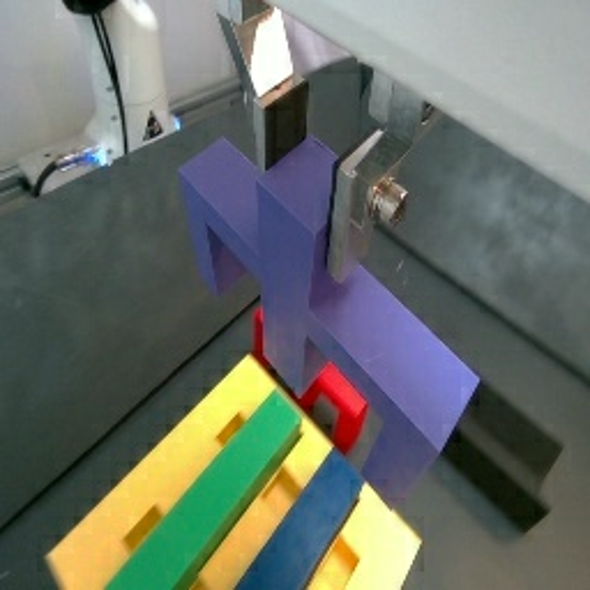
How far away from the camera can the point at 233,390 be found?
15.67 inches

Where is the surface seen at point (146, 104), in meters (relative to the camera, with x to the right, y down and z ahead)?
(-0.218, -0.223, 0.552)

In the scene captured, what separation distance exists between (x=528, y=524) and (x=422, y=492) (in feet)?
0.359

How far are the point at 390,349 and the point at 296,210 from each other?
0.057 metres

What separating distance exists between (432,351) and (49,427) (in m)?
0.395

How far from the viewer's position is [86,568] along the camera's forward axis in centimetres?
29.6

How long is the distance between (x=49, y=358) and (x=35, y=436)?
6.1 centimetres

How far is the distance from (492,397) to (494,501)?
93 millimetres

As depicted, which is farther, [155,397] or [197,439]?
[155,397]

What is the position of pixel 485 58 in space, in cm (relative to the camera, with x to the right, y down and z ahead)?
(3.3, -3.0, 6.0)

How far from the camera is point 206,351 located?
1.612 feet

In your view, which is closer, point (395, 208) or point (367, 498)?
point (395, 208)

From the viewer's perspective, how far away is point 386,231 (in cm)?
66.4

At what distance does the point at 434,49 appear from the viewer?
65 millimetres

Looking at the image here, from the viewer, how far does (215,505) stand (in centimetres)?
30.5

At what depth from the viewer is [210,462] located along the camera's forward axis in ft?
1.067

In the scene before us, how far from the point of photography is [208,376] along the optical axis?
18.55 inches

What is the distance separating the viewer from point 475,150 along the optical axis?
0.602 meters

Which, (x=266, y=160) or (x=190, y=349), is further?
(x=190, y=349)

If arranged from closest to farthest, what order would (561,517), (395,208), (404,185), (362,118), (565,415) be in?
1. (395,208)
2. (561,517)
3. (565,415)
4. (404,185)
5. (362,118)

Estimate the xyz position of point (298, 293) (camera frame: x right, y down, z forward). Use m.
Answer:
(0.004, -0.001, 0.151)

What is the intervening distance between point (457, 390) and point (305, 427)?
0.854 feet

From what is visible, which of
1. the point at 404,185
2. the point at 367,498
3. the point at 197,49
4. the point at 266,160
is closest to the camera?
the point at 266,160
